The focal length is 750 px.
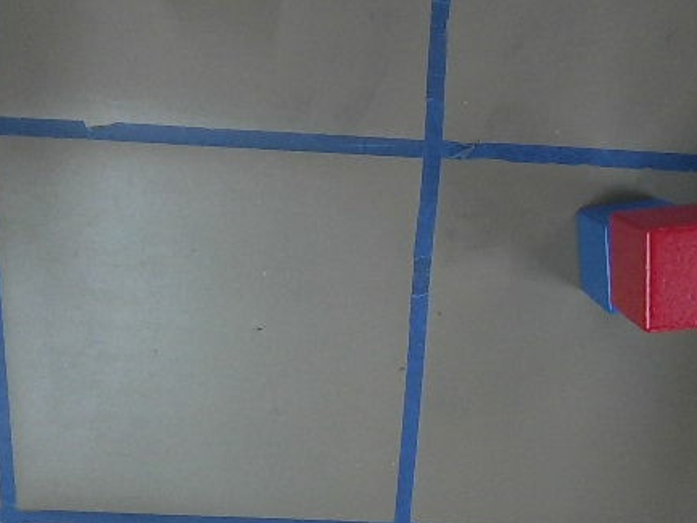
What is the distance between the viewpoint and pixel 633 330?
440mm

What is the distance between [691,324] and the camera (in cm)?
34.1

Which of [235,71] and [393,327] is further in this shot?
[393,327]

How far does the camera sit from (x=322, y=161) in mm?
420

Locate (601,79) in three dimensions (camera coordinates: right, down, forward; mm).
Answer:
(138, -99, 410)

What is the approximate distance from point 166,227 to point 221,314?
2.30 inches

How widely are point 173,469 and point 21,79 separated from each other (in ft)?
0.79

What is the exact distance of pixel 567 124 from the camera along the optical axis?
16.33 inches

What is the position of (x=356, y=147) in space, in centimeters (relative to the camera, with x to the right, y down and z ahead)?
(0.5, -6.3, 41.8)

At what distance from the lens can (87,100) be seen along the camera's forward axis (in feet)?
1.36

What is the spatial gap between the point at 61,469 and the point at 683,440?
0.38 m

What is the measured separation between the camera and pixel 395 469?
1.505 ft

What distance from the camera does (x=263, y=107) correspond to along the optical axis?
414 mm

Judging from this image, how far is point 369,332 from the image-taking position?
0.44m

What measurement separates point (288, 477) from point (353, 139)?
210mm

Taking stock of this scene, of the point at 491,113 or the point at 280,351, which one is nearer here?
the point at 491,113

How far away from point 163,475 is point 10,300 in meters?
0.14

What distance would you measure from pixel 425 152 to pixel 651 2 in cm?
14.3

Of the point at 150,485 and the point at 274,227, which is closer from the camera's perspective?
the point at 274,227

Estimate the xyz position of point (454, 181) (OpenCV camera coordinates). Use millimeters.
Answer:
(60, -45, 421)

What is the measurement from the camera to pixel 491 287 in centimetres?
43.4
